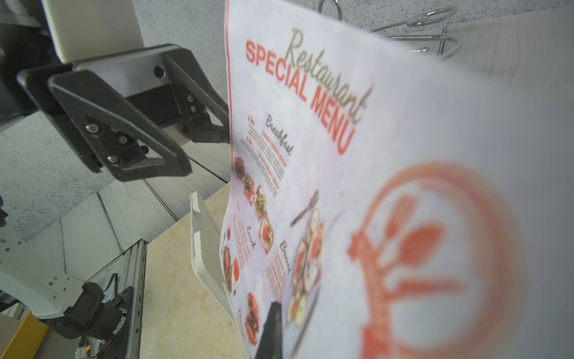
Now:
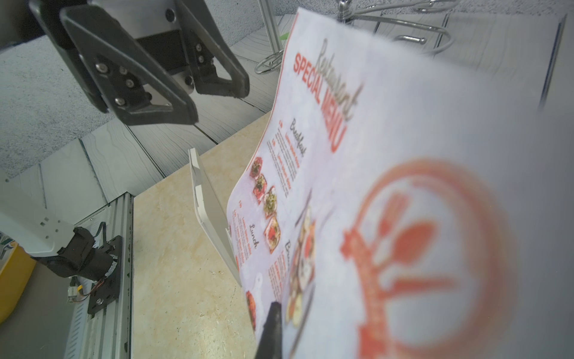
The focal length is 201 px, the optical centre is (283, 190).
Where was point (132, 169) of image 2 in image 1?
[145, 216]
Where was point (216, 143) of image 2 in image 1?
[226, 182]
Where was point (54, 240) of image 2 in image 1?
[61, 299]
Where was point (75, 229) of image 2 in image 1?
[84, 285]
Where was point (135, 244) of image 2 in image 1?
[146, 295]
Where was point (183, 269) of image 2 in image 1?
[191, 322]
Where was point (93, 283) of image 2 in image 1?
[101, 342]
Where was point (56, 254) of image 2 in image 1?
[62, 315]
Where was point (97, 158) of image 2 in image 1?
[113, 208]
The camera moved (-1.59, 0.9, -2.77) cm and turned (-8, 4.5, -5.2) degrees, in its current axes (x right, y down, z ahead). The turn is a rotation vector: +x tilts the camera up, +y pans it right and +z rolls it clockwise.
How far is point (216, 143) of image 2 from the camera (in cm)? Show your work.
Same point in image 1: (226, 182)
Lens distortion: small
Without the rotation = (226, 182) rotated by (8, -4.5, 5.2) degrees = (210, 147)
Shift in x = 210 − 216 = -6 px, too small to triangulate
Estimated depth ≈ 79.3 cm
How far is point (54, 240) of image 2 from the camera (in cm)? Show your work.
Same point in image 1: (61, 299)
Lens distortion: small, but non-square pixels can throw off triangulation
Estimated depth ≈ 40.7 cm
